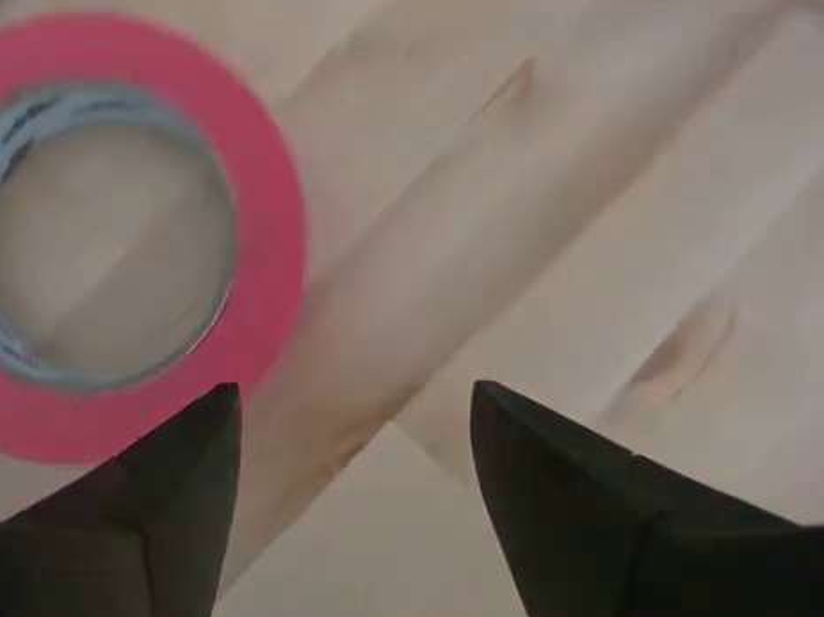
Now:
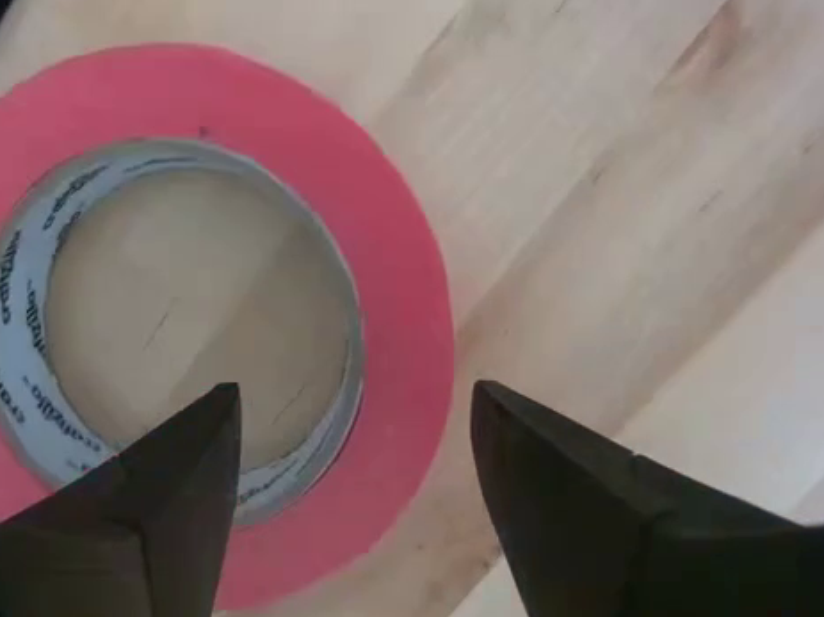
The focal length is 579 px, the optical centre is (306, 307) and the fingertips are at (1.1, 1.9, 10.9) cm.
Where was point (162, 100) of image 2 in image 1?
[112, 54]
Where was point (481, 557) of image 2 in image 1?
[326, 465]
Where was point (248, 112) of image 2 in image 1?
[175, 71]
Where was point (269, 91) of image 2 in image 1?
[193, 59]
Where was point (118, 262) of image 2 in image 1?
[55, 189]
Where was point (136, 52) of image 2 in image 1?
[98, 18]
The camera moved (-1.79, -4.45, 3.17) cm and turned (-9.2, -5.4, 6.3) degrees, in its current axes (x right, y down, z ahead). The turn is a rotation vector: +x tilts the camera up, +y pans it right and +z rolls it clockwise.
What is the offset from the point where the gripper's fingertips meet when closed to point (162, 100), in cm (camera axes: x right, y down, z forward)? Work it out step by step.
Same point in image 1: (112, 54)
Lens distortion: small
With the camera's turn undone = (112, 54) rotated by (9.2, 5.4, -6.3) degrees = (124, -34)
Shift in y = -34 - 100 = -134 px
Pixels from centre = -34 - 307 = -341 px
Depth = (focal length * move down - pixels from centre * move ahead) / shift = (579 * (-4.45) - (-341) * 3.17) / (-134) = (-2576.55 - (-1080.97)) / (-134) = -1495.58 / (-134) = 11.2 cm
Right of the camera = (x - centre x) * depth / focal length = (162 - 306) * 11.2 / 579 = -2.8 cm
Down from the camera = (y - centre y) * depth / focal length = (100 - 307) * 11.2 / 579 = -4.0 cm
Offset = (right, down, depth) - fingertips = (-2.8, -4.0, 11.2) - (1.1, 1.9, 10.9) = (-3.9, -5.9, 0.3) cm
If I closed now, would that point be between the fingertips? no
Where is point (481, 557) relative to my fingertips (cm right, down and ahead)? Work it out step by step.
Same point in image 1: (326, 465)
Lens distortion: small
With the camera's turn undone = (326, 465) rotated by (9.2, 5.4, -6.3) degrees = (391, 364)
Shift in y = 364 - 557 = -193 px
Pixels from centre = 364 - 307 = 57 px
Depth = (focal length * move down - pixels from centre * move ahead) / shift = (579 * (-4.45) - 57 * 3.17) / (-193) = (-2576.55 - 180.69) / (-193) = -2757.24 / (-193) = 14.3 cm
Right of the camera = (x - centre x) * depth / focal length = (481 - 306) * 14.3 / 579 = 4.3 cm
Down from the camera = (y - centre y) * depth / focal length = (557 - 307) * 14.3 / 579 = 6.2 cm
Offset = (right, down, depth) - fingertips = (4.3, 6.2, 14.3) - (1.1, 1.9, 10.9) = (3.2, 4.3, 3.4) cm
If I closed now, would that point be between the fingertips? no
